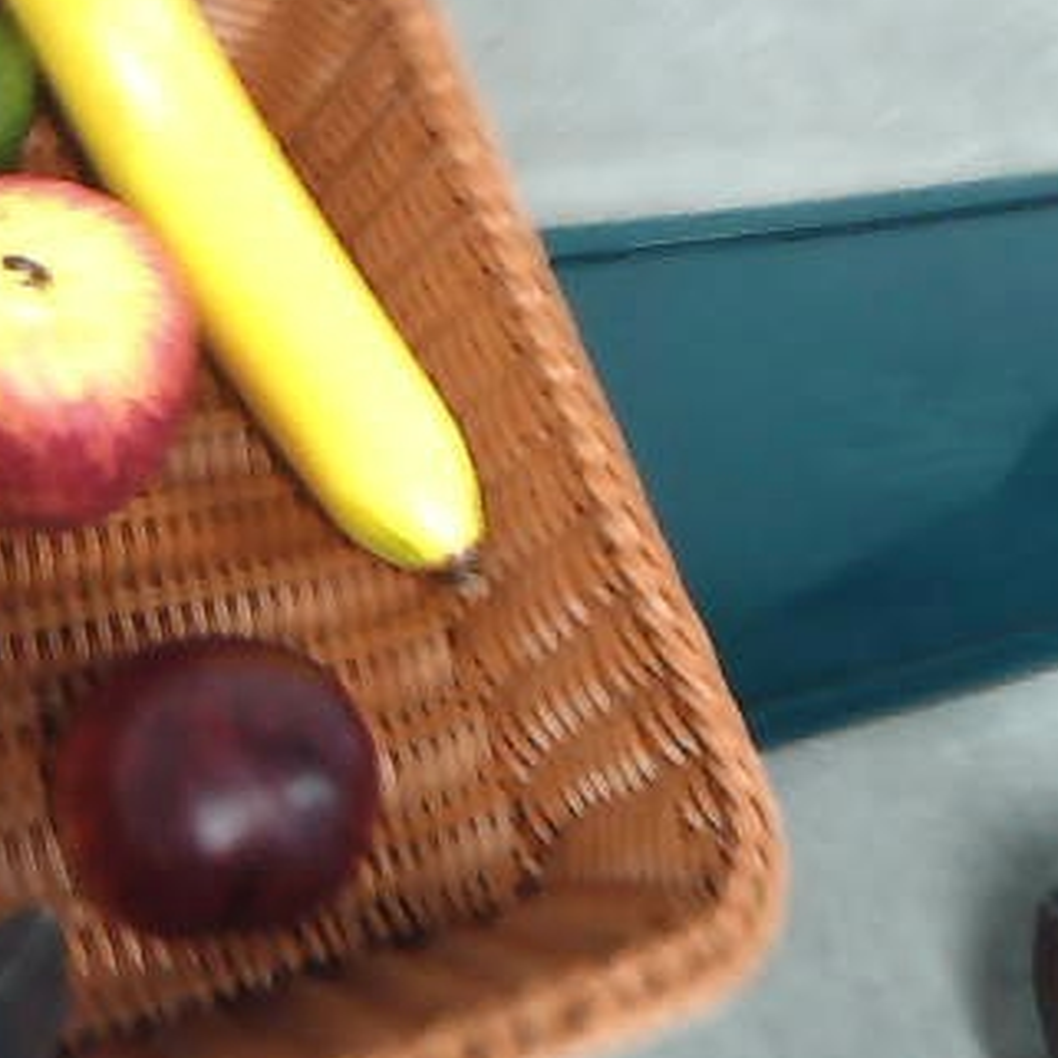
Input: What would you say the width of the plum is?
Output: About 60 millimetres, judging by the image.
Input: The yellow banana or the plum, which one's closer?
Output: The plum, it seems.
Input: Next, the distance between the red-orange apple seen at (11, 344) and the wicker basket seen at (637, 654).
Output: About 143 millimetres.
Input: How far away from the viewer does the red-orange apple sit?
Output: About 286 millimetres.
